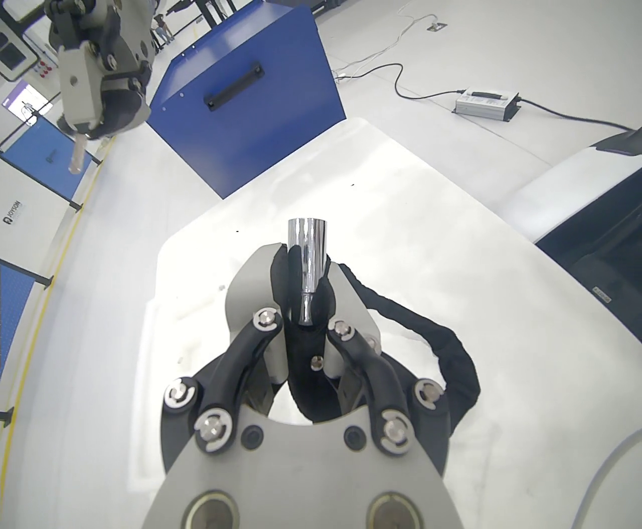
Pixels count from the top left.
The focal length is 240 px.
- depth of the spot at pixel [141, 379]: 37.1 cm.
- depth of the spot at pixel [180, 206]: 200.8 cm.
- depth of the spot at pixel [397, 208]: 37.0 cm.
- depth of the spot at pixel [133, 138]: 397.0 cm.
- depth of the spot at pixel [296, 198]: 48.5 cm.
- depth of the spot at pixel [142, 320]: 148.8 cm.
